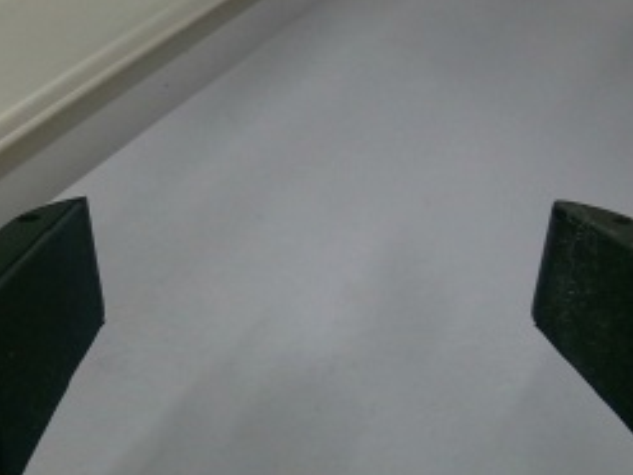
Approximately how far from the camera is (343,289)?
0.152 meters

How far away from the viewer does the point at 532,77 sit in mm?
205

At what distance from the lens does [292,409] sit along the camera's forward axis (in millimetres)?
133

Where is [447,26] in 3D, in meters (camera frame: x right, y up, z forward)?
(0.050, 0.082, 0.219)

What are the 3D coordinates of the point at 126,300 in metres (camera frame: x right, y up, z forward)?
(-0.051, -0.017, 0.146)

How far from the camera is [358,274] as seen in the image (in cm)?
15.5

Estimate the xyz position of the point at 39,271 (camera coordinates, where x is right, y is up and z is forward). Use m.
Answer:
(-0.041, -0.005, 0.079)

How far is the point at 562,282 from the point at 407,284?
59mm

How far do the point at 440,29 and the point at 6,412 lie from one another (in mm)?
201

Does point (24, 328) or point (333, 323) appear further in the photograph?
point (333, 323)

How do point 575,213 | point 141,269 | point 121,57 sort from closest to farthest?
1. point 575,213
2. point 141,269
3. point 121,57

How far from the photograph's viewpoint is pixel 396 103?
19.3 cm

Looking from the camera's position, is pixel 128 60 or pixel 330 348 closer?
pixel 330 348

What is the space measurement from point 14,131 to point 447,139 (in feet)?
0.466

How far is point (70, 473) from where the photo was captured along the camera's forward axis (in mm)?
121

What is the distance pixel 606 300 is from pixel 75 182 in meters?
0.146

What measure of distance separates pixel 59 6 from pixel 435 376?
197 mm

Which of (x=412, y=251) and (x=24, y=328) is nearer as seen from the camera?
(x=24, y=328)

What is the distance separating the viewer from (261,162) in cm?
17.6

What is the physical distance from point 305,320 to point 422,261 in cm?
3.8

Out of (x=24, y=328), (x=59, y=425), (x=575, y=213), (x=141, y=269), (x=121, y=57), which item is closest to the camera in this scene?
(x=24, y=328)

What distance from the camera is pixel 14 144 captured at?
17.5 centimetres

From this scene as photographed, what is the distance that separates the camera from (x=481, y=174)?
6.99 inches
